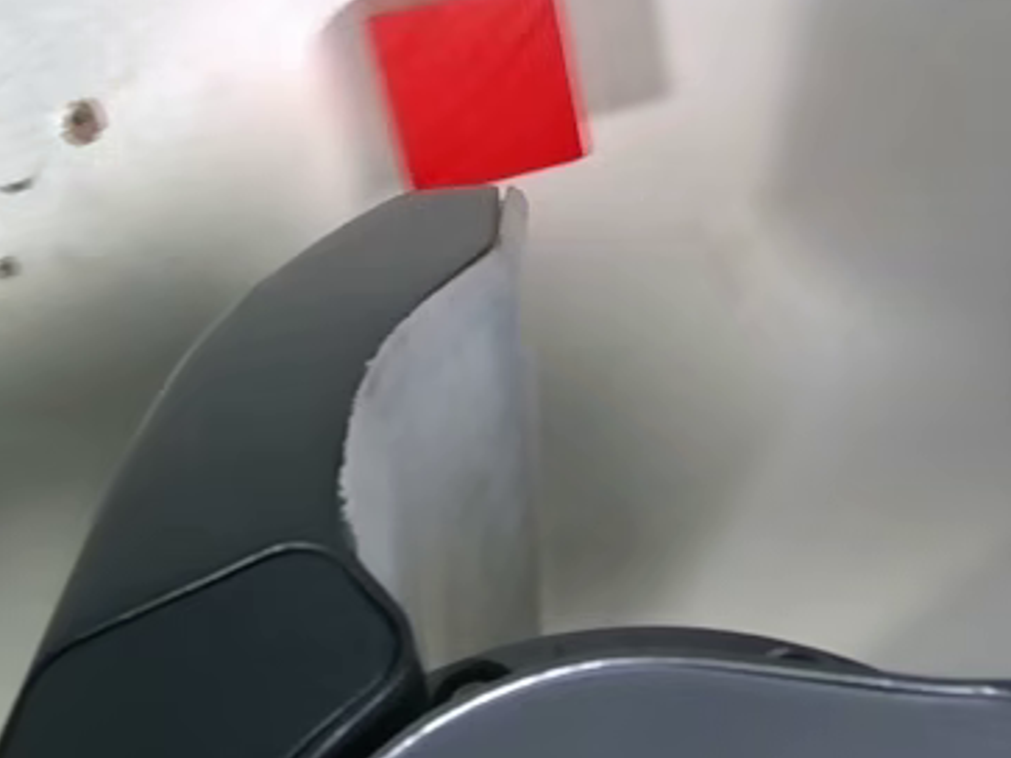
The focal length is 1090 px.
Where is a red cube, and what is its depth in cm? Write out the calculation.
Location: (474, 79)
Opposite edges: (389, 108), (570, 62)
Size in the image = sqrt((570 - 389)^2 + (108 - 62)^2) = 187 px
Actual size ≈ 4.0 cm
Distance = focal length * actual size / size in the image = 1090 * 4.0 / 187 = 23.3 cm
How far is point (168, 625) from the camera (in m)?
0.070
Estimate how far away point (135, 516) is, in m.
0.079
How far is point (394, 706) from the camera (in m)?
0.065
